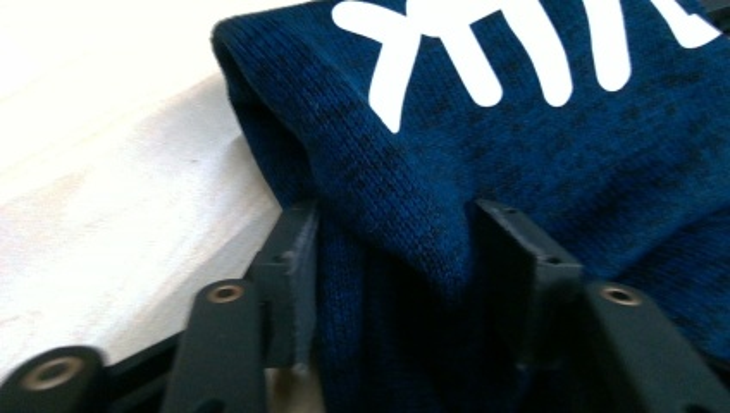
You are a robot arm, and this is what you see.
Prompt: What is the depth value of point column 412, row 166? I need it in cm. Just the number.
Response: 8.3

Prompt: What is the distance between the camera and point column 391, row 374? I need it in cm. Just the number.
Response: 8.5

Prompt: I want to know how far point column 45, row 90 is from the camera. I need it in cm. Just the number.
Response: 11.0

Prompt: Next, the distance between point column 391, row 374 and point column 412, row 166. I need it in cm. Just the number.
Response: 4.7

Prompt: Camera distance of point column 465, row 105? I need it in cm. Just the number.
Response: 9.8

